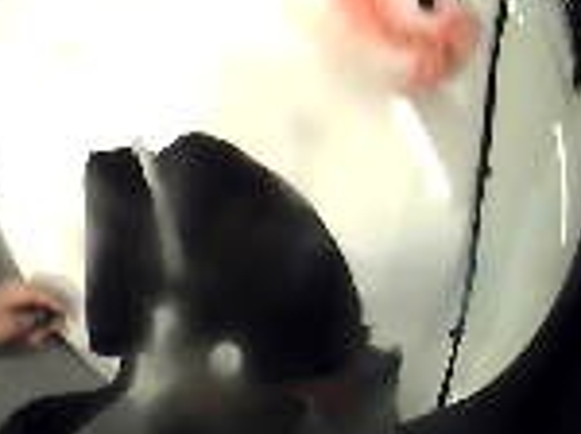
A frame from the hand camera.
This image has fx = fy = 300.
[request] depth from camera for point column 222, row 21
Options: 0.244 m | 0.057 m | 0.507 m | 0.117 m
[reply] 0.244 m
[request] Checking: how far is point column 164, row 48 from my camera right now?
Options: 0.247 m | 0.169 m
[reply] 0.247 m
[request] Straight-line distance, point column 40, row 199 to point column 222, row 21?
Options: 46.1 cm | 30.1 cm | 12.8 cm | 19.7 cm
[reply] 30.1 cm
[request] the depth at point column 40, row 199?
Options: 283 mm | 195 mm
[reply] 283 mm
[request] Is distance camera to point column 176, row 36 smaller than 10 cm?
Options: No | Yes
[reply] No
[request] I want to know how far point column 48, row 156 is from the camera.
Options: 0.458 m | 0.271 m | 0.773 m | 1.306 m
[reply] 0.271 m
